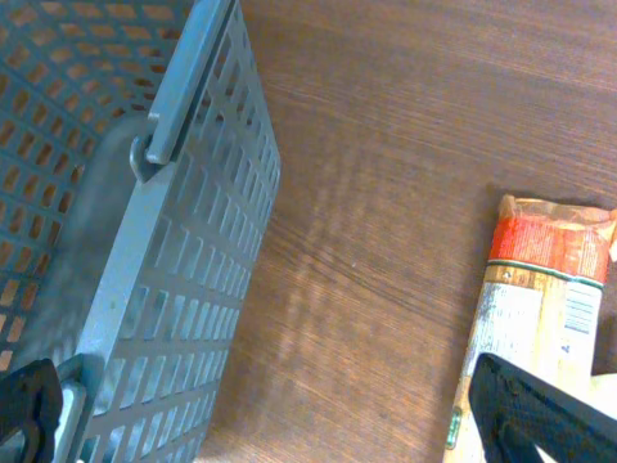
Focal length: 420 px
To get rid of the barcode with a single half-width crop, which side should I cut away, right or left? -> Right.
If the gripper is at the image centre, which way, left or right, must it move in the image to reach the barcode? -> Right.
